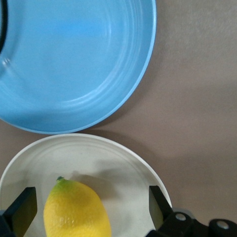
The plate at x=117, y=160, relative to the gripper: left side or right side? Right.
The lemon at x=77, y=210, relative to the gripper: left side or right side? Left.
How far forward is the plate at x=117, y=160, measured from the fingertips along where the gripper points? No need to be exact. 3 cm.
